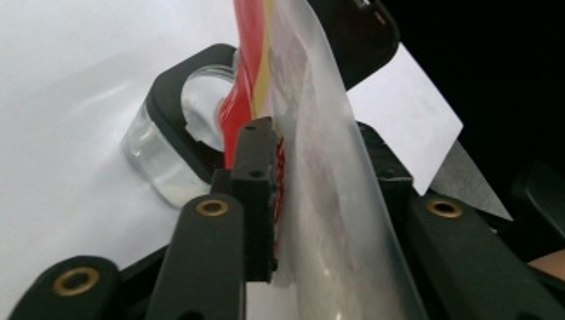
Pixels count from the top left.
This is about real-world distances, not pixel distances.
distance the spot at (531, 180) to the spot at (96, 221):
42 cm.
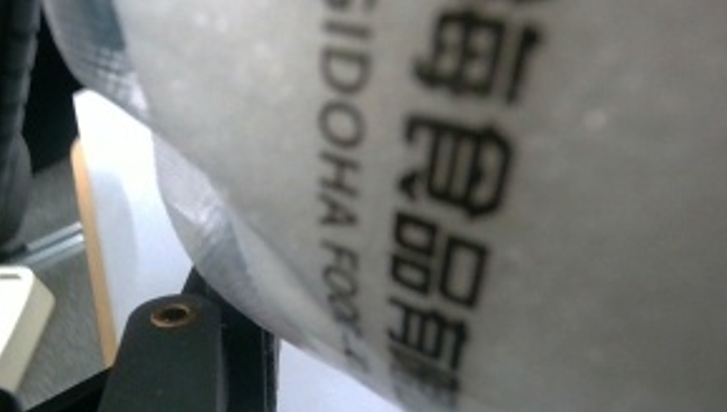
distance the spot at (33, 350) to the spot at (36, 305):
9 cm.
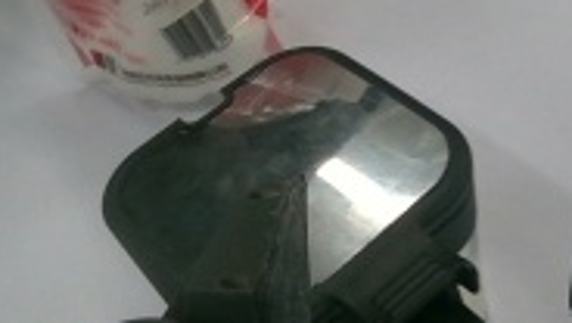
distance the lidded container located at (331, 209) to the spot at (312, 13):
22 cm.
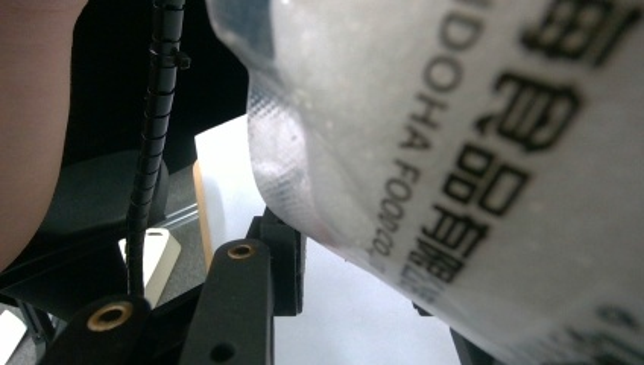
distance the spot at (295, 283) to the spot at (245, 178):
24 cm.
